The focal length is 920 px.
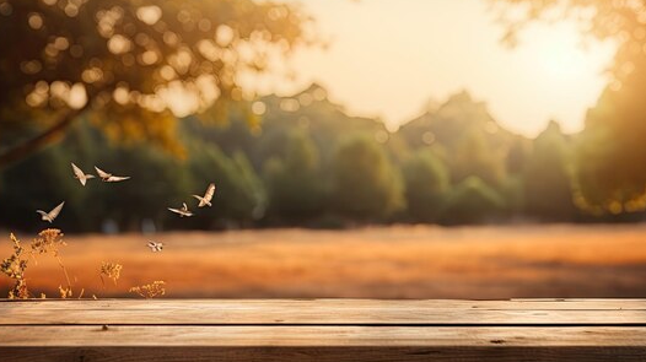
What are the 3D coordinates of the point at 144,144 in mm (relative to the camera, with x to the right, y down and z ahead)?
(-13048, -2690, 67216)

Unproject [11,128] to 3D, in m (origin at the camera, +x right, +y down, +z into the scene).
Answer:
(-10.67, -1.81, 31.51)

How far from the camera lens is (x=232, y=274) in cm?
2916

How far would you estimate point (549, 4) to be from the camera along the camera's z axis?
1792 cm

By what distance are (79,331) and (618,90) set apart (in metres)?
25.3

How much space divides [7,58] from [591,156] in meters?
25.0

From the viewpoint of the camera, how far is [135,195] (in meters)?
72.8

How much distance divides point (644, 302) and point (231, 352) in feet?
6.71

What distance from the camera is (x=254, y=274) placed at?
2894cm

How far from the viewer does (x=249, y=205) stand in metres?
78.1

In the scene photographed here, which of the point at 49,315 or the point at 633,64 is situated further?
the point at 633,64

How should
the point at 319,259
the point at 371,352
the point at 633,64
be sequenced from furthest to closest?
1. the point at 319,259
2. the point at 633,64
3. the point at 371,352

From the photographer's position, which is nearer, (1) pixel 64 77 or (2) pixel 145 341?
(2) pixel 145 341

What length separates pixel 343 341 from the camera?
318 centimetres

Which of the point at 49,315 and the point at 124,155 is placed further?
the point at 124,155

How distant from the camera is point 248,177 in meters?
79.1

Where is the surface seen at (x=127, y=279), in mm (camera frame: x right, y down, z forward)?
(-5828, 2923, 27393)

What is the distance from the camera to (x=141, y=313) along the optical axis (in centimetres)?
376

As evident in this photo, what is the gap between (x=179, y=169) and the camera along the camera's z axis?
72.9 m

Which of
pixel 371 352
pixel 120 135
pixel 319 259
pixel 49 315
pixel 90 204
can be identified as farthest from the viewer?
pixel 90 204

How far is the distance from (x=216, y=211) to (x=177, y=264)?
140 feet

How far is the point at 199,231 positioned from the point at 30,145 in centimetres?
5252

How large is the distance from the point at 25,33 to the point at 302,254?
63.0 ft
